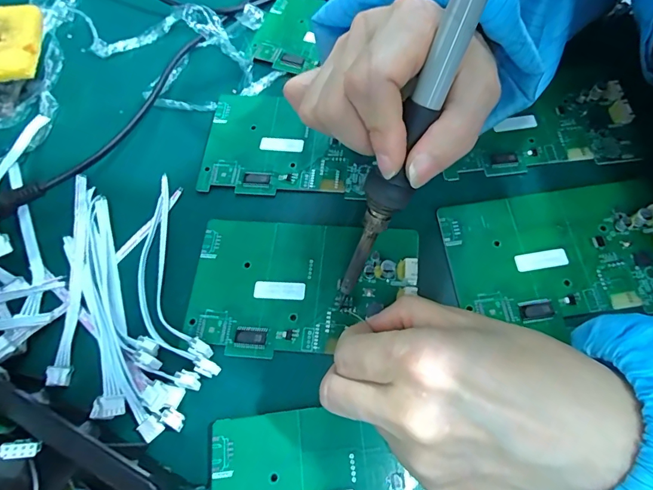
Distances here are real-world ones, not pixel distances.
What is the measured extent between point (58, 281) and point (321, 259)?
156mm

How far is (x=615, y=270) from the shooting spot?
228 mm

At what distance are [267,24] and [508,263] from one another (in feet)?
0.878

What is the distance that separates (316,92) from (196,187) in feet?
0.443

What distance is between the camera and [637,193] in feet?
0.805

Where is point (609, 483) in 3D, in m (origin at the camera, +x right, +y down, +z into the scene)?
(0.094, 0.080, 0.132)

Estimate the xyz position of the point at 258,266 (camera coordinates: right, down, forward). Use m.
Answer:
(-0.040, 0.013, 0.252)

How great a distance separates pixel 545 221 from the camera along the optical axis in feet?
0.804

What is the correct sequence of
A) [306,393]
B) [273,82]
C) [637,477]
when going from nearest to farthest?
[637,477], [306,393], [273,82]

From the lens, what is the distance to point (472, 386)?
0.140 m

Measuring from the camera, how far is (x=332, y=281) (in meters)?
0.245

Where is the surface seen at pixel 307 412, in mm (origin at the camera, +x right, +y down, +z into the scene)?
(-9, 85, 212)

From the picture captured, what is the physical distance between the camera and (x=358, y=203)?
0.268 m

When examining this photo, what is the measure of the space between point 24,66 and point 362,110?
0.276 metres

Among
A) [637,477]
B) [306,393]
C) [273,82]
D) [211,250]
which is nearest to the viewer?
[637,477]

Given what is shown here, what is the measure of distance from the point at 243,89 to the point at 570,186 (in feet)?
0.789

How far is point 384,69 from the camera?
15.1 centimetres

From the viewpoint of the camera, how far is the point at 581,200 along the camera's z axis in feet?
0.817

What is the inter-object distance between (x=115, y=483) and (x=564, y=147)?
0.319 metres

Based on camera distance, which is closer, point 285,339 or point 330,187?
point 285,339

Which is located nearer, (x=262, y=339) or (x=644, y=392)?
(x=644, y=392)

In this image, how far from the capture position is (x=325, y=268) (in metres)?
0.248

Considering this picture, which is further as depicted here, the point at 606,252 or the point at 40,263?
the point at 40,263
